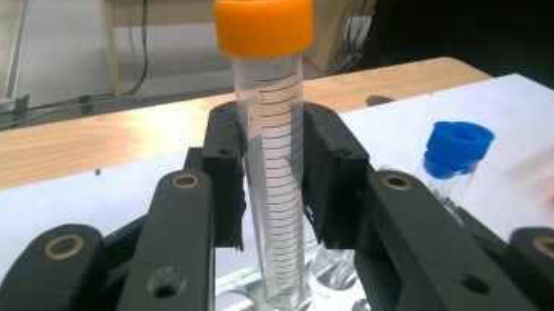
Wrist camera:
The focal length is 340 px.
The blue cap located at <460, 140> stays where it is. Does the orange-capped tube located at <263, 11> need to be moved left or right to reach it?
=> right
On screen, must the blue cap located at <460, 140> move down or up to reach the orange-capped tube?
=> up
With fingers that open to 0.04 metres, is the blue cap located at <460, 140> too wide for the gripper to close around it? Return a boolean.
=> false
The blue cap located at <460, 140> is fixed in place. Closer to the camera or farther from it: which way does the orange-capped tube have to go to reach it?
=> farther
